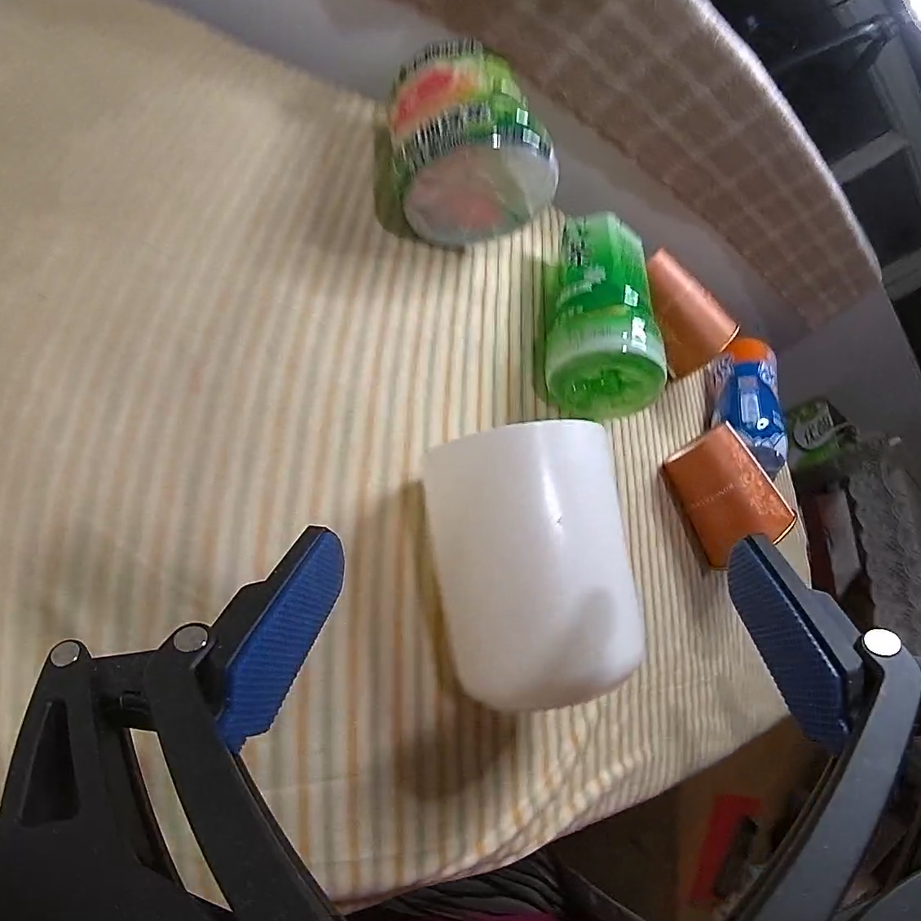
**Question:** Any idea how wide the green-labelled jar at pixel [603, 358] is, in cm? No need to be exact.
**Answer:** 6

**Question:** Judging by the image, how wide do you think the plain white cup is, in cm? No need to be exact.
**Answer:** 7

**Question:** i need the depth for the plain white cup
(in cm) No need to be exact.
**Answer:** 16

